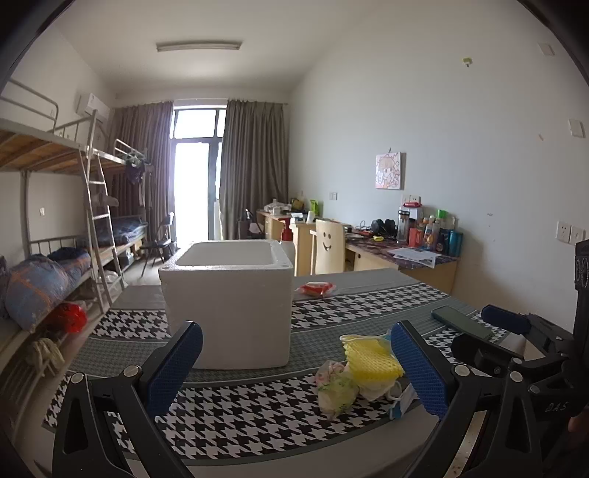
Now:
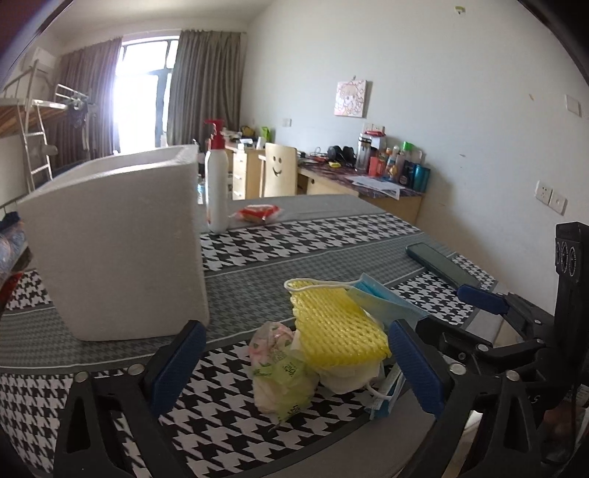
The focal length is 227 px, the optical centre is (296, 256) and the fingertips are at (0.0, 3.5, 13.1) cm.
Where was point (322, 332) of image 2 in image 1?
[362, 362]
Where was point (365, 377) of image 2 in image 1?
[387, 388]
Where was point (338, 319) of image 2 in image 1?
[372, 356]
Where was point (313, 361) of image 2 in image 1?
[356, 375]
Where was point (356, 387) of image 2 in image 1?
[381, 394]
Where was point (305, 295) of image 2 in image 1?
[352, 344]
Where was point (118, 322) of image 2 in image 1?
[225, 356]
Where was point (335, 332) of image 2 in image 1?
[370, 362]
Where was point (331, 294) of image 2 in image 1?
[368, 343]
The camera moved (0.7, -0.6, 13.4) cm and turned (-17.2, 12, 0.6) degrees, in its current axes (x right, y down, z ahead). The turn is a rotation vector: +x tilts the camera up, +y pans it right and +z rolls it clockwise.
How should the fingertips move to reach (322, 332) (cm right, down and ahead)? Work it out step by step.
Same point in image 1: (362, 362)
Lens distortion: too large to triangulate
Depth by eye ≈ 15.4 cm
Right of the camera ≈ 1.9 cm
Down from the camera ≈ 5.4 cm
Offset = (right, down, depth) - fingertips = (1.9, 5.4, 15.4) - (0.0, 3.5, 13.1) = (1.9, 1.9, 2.3) cm
Would closing now pinch that exact spot? no
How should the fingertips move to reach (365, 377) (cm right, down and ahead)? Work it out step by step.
Same point in image 1: (387, 388)
Lens distortion: too large to triangulate
Depth by eye ≈ 14.1 cm
Right of the camera ≈ 5.0 cm
Down from the camera ≈ 8.7 cm
Offset = (right, down, depth) - fingertips = (5.0, 8.7, 14.1) - (0.0, 3.5, 13.1) = (5.0, 5.2, 1.0) cm
Would closing now pinch that exact spot? no
